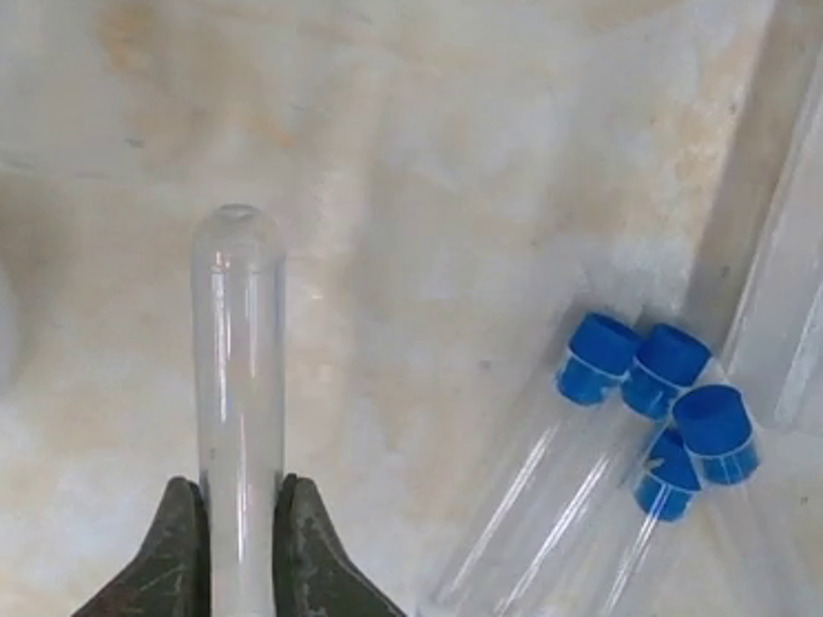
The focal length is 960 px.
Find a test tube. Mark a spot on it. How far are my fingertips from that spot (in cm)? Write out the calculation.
Where the fingertips would meet: at (254, 499), depth ≈ 14.9 cm
Test tube: at (235, 237), depth ≈ 20.8 cm
Forward = object depth − fingertip depth = 20.8 − 14.9 = 5.9 cm
Right of the fingertips ≈ -0.6 cm
Down from the fingertips ≈ -4.9 cm
Straight-line distance = √(forward² + right² + down²) = √(5.9² + (-0.6)² + (-4.9)²) = 7.7 cm
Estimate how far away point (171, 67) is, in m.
0.20
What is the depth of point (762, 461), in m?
0.20
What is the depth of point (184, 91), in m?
0.20
